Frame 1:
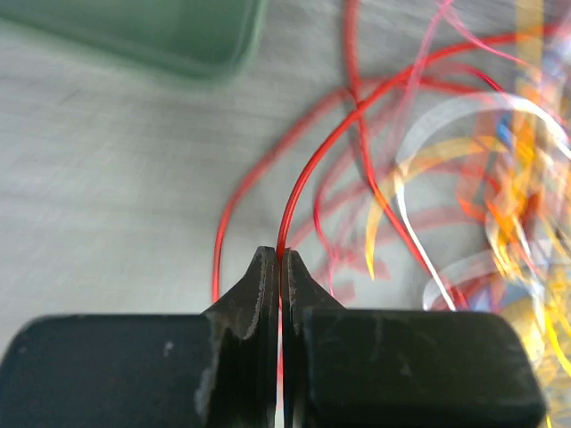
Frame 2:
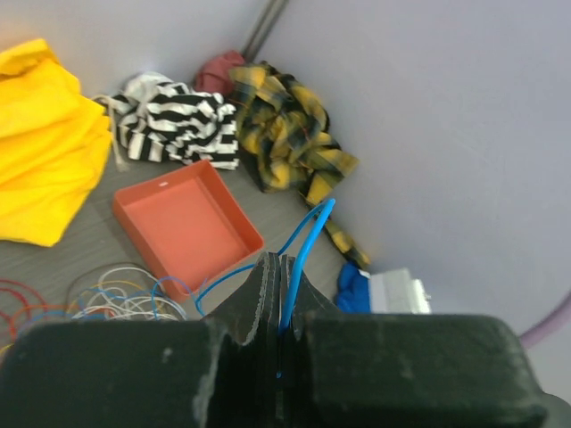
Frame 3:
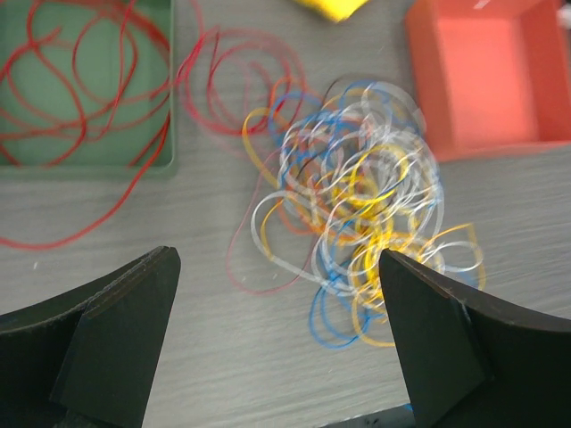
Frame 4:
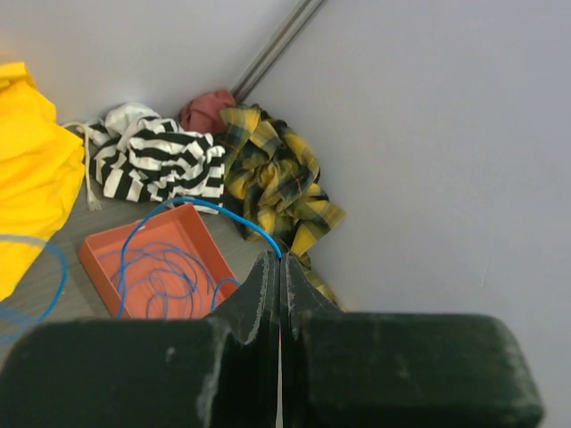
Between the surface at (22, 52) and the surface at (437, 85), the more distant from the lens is the surface at (437, 85).
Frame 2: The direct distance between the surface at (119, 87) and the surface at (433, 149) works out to 60.7 centimeters.
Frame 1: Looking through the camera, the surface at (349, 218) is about 17.2 centimeters away.
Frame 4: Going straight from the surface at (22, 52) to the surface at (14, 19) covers 4.7 centimeters.
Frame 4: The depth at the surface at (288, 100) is 73.6 centimeters.
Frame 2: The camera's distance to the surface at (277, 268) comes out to 11.6 centimeters.
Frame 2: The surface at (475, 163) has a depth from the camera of 60.2 centimeters.
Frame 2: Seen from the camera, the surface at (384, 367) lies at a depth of 3.0 centimeters.
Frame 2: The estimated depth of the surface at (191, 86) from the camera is 80.0 centimeters.
